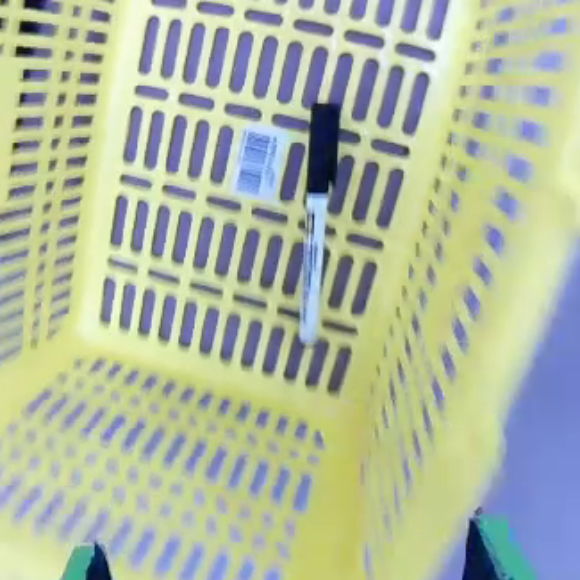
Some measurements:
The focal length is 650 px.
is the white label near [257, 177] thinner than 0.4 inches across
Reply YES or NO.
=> NO.
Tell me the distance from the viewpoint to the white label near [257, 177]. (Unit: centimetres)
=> Around 35.2 centimetres.
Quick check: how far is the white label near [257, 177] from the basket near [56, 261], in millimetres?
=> Around 128 millimetres, point to point.
